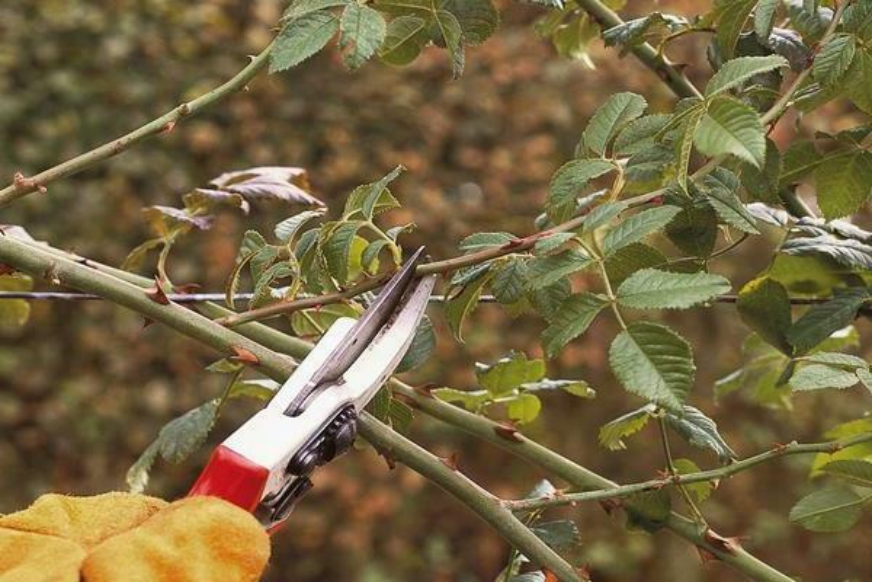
the red handle grip camera range: 77.4 cm
Euclidean the metal blade at (361,332)–the red handle grip at (231,479): 11.0 cm
3D distance between the green leaf at (669,288) and the pruning shears at (317,405): 14.9 cm
the pruning shears z-depth: 82.0 cm
the point at (740,130) to the point at (682,365) straight line: 9.5 cm
camera depth of the metal blade at (361,332): 85.8 cm
